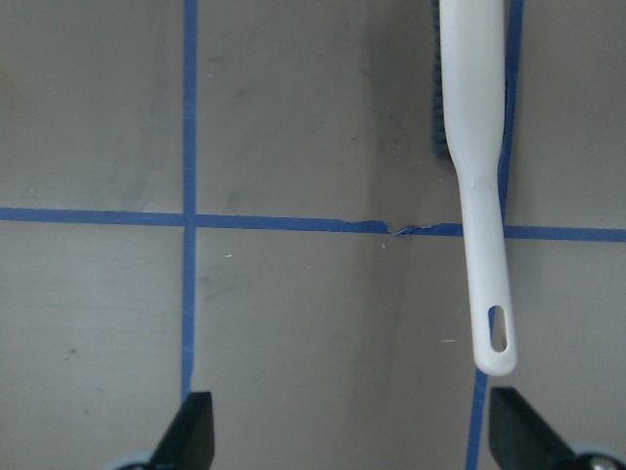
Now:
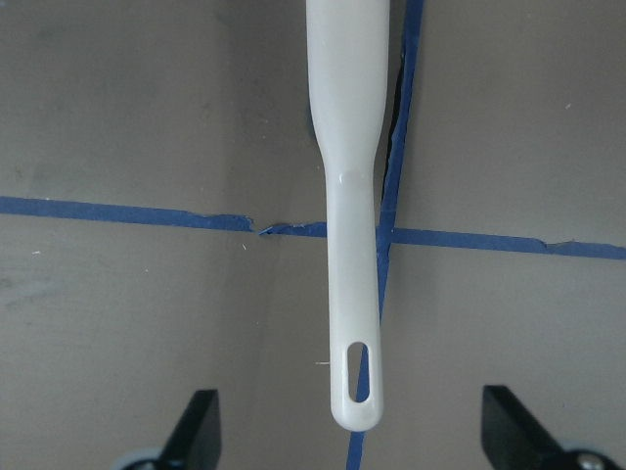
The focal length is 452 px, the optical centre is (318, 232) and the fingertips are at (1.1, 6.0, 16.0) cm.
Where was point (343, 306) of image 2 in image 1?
[481, 278]
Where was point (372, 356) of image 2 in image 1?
[507, 317]
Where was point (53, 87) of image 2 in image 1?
[244, 132]
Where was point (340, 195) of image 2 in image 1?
[473, 195]
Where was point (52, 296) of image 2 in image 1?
[238, 288]
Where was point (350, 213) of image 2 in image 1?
[482, 209]
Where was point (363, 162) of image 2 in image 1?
[489, 169]
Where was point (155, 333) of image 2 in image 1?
[314, 316]
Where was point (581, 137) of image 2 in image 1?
out of view
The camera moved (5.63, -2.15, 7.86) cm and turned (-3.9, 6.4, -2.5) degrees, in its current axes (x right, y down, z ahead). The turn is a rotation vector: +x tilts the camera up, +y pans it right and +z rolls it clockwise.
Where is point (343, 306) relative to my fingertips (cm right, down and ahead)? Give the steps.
In image 1: (481, 278)
Lens distortion: small
Corrected for the turn = (481, 278) rotated by (3.9, -6.4, 2.5) degrees = (424, 252)
Parallax in x = 424 − 343 = 81 px
Pixels from centre = 424 − 318 = 106 px
Depth = (focal length × move right − pixels from centre × move ahead) / parallax = (452 × 5.63 − 106 × 7.86) / 81 = (2544.76 − 833.16) / 81 = 1711.6 / 81 = 21.1 cm
Right of the camera = (x − centre x) × depth / focal length = (343 − 318) × 21.1 / 452 = 1.2 cm
Down from the camera = (y − centre y) × depth / focal length = (306 − 232) × 21.1 / 452 = 3.5 cm
Offset = (right, down, depth) − fingertips = (1.2, 3.5, 21.1) − (1.1, 6.0, 16.0) = (0.1, -2.5, 5.1) cm
Between the fingers? no
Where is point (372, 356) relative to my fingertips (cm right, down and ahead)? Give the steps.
In image 1: (507, 317)
Lens distortion: small
Corrected for the turn = (507, 317) rotated by (3.9, -6.4, 2.5) degrees = (445, 290)
Parallax in x = 445 − 372 = 73 px
Pixels from centre = 445 − 318 = 127 px
Depth = (focal length × move right − pixels from centre × move ahead) / parallax = (452 × 5.63 − 127 × 7.86) / 73 = (2544.76 − 998.22) / 73 = 1546.54 / 73 = 21.2 cm
Right of the camera = (x − centre x) × depth / focal length = (372 − 318) × 21.2 / 452 = 2.5 cm
Down from the camera = (y − centre y) × depth / focal length = (356 − 232) × 21.2 / 452 = 5.8 cm
Offset = (right, down, depth) − fingertips = (2.5, 5.8, 21.2) − (1.1, 6.0, 16.0) = (1.4, -0.2, 5.2) cm
Between the fingers? no
